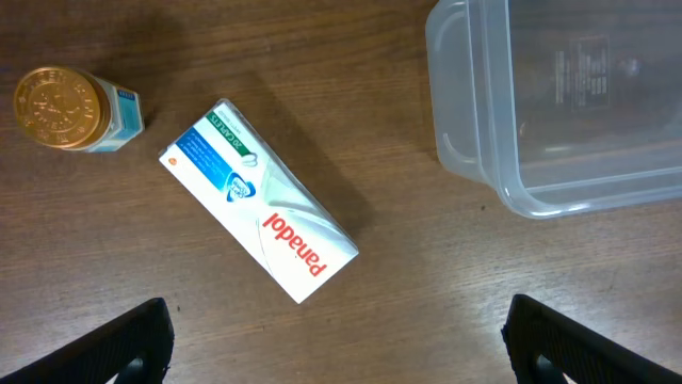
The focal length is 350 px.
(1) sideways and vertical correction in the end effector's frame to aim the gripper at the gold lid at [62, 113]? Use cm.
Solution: In the tool frame, pointing the fingers straight at the gold lid at [62, 113] calls for a shift of 13.4 centimetres left and 3.4 centimetres up.
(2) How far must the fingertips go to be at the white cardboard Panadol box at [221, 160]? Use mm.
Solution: The fingertips are 132 millimetres from the white cardboard Panadol box at [221, 160].
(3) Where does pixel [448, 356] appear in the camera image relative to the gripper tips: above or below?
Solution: In the camera image, pixel [448, 356] is below the gripper tips.
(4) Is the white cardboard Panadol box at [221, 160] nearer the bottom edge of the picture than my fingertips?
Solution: No.
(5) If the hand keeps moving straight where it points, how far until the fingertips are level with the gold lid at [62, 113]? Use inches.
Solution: It's 3.7 inches.
